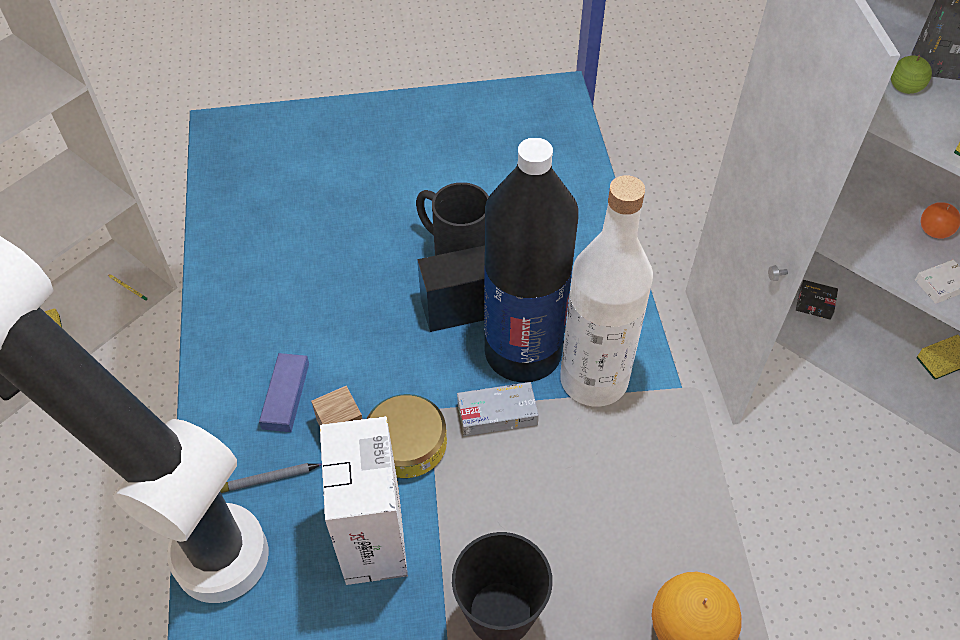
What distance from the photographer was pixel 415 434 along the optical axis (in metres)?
0.98

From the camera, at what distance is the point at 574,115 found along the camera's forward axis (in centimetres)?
131.0

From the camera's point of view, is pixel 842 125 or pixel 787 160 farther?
pixel 787 160

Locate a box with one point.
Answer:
(497, 409)

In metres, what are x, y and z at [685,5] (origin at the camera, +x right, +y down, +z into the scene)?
(0.611, -0.934, 2.846)

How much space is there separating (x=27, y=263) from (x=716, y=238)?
5.014 ft

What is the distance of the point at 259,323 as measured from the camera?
1.11 metres

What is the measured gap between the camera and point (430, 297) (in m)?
1.05

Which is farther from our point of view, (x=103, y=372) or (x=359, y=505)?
(x=359, y=505)

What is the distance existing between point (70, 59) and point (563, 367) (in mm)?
1177

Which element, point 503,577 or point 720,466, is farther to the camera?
point 720,466

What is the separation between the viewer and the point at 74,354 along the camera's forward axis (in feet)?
2.33

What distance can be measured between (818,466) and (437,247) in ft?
3.90

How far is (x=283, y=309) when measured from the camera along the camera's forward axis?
1.12 m

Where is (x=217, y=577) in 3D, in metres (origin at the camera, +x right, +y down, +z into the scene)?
(-0.245, 0.241, 0.895)

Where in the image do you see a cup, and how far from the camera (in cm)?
[501, 585], 91.9 cm

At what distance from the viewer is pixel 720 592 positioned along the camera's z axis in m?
0.85

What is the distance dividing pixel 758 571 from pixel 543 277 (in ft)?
3.80

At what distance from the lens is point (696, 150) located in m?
2.49
